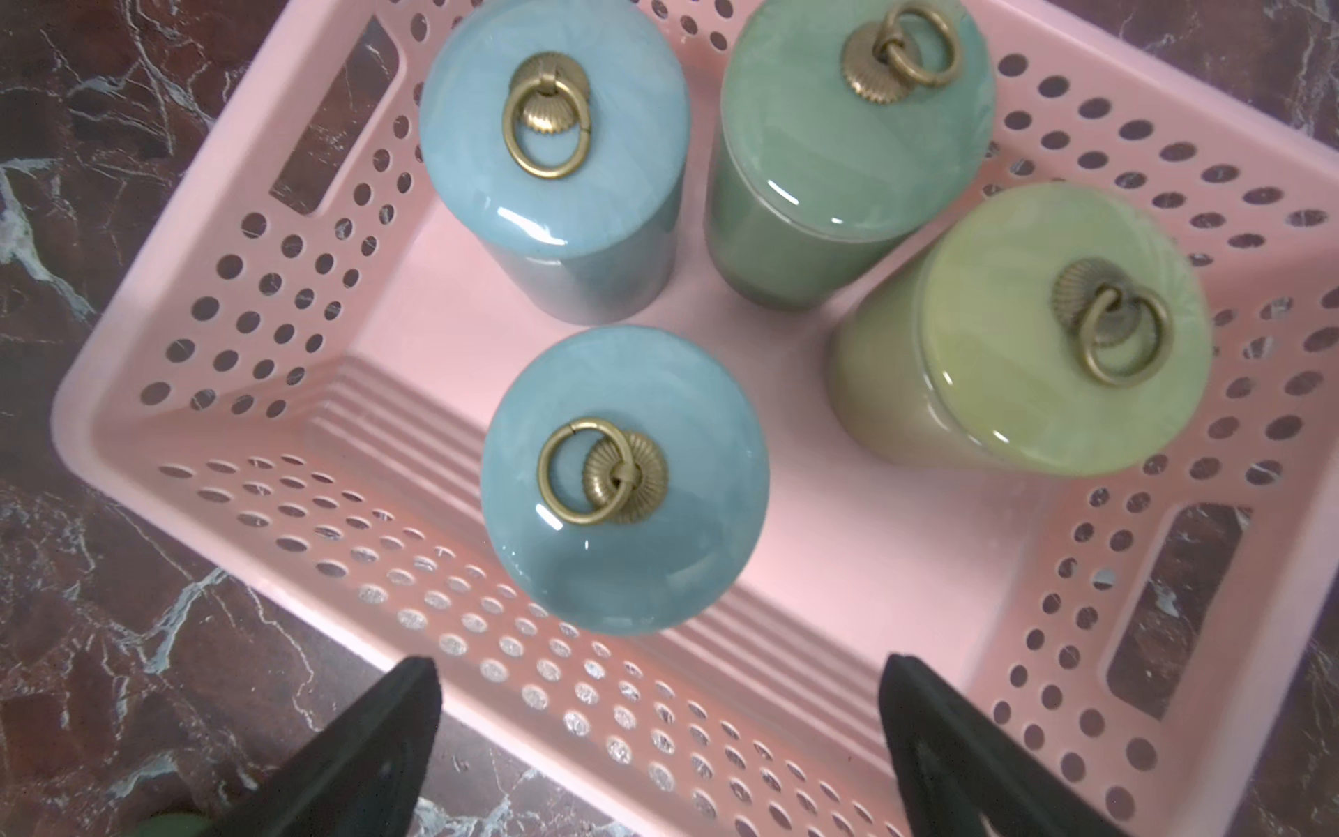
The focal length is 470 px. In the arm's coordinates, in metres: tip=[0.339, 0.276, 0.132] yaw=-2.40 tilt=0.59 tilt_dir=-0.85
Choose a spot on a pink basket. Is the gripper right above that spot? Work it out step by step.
Pink basket: at (708, 727)
Spot straight below the gripper: (658, 631)
Offset right in the image ≈ 0.021 m
Offset up in the image ≈ -0.051 m
Image right, in the arm's axes = (cos(yaw), sin(yaw)) = (cos(-2.40), sin(-2.40)) = (-0.737, -0.675)
Image up, in the arm's axes = (-sin(yaw), cos(yaw)) = (0.675, -0.737)
Move = offset right × image right + offset up × image up = 0.021 × (-0.737, -0.675) + (-0.051) × (0.675, -0.737) = (-0.050, 0.023) m
New position = tip + move = (0.339, 0.276) + (-0.050, 0.023) = (0.289, 0.299) m
Distance to move = √((-0.050)² + 0.023²) = 0.055 m
Lined up (within 0.02 m)? 0.055 ≥ 0.02, so no
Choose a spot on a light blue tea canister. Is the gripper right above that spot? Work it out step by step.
Light blue tea canister: at (555, 91)
Spot straight below the gripper: (658, 631)
Offset right in the image ≈ -0.029 m
Offset up in the image ≈ 0.132 m
Image right, in the arm's axes = (cos(yaw), sin(yaw)) = (cos(-2.40), sin(-2.40)) = (-0.737, -0.675)
Image up, in the arm's axes = (-sin(yaw), cos(yaw)) = (0.675, -0.737)
Move = offset right × image right + offset up × image up = -0.029 × (-0.737, -0.675) + 0.132 × (0.675, -0.737) = (0.110, -0.078) m
New position = tip + move = (0.339, 0.276) + (0.110, -0.078) = (0.449, 0.198) m
Distance to move = √(0.110² + (-0.078)²) = 0.135 m
Lined up (within 0.02 m)? 0.135 ≥ 0.02, so no
